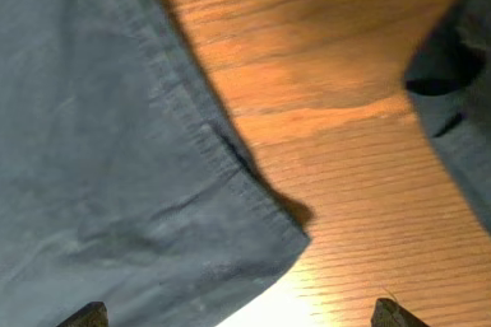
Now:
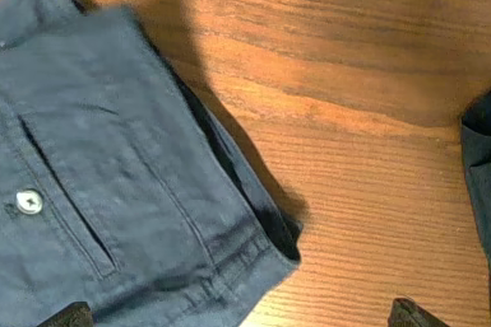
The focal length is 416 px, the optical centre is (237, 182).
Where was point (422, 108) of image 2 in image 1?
[351, 85]
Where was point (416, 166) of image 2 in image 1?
[366, 157]
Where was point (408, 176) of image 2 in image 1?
[361, 172]
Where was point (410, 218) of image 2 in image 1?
[379, 222]
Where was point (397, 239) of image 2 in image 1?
[371, 252]
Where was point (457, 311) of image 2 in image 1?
[477, 315]
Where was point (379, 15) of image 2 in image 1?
out of view
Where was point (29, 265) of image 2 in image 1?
out of view
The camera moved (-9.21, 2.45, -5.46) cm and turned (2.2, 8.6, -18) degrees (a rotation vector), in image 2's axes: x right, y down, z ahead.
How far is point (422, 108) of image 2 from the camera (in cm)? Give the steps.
In image 1: (351, 85)
Lens distortion: small
Corrected for the turn = (351, 85) rotated by (-2.2, -8.6, 18) degrees = (307, 133)
Disparity in x = 307 - 422 = -115 px
Pixels from centre = 307 - 237 = 70 px
Depth = (focal length × move right - pixels from centre × move ahead) / disparity = (416 × (-9.21) - 70 × (-5.46)) / (-115) = (-3831.36 - (-382.2)) / (-115) = -3449.16 / (-115) = 30.0 cm
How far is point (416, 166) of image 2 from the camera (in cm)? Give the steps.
In image 1: (366, 157)
Lens distortion: small
Corrected for the turn = (366, 157) rotated by (-2.2, -8.6, 18) degrees = (300, 203)
Disparity in x = 300 - 416 = -116 px
Pixels from centre = 300 - 237 = 63 px
Depth = (focal length × move right - pixels from centre × move ahead) / disparity = (416 × (-9.21) - 63 × (-5.46)) / (-116) = (-3831.36 - (-343.98)) / (-116) = -3487.38 / (-116) = 30.1 cm
